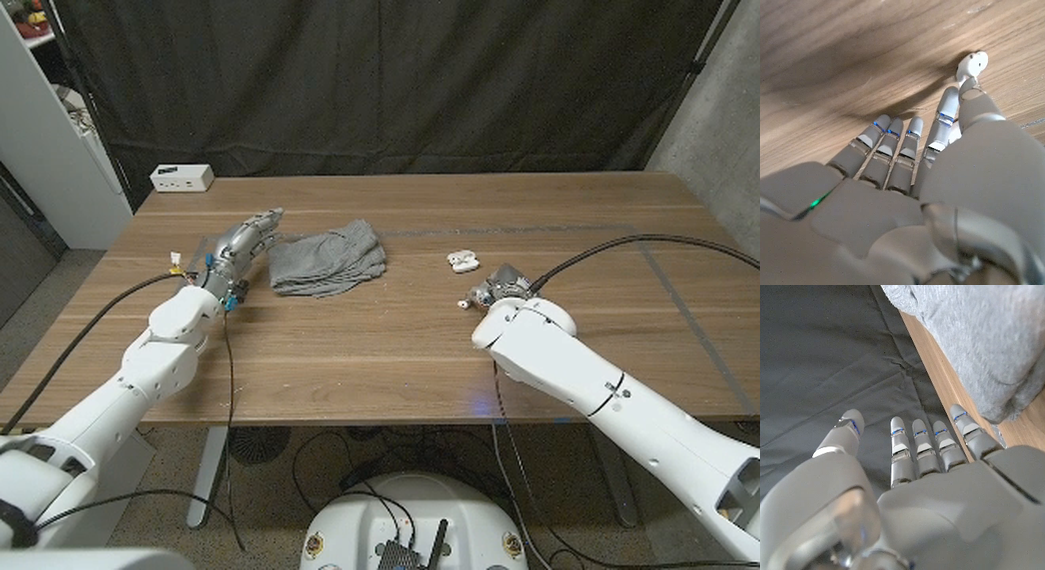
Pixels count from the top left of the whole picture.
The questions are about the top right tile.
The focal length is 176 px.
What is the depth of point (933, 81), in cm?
15.4
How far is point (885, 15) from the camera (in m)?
0.100
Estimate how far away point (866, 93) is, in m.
0.150
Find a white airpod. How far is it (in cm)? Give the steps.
Location: (970, 65)
Endpoints: (963, 58), (978, 74)
Size in the image = √((978 − 963)² + (74 − 58)²) = 22 px
Real size ≈ 1.6 cm
Distance = focal length × real size / size in the image = 176 × 1.6 / 22 = 12.8 cm
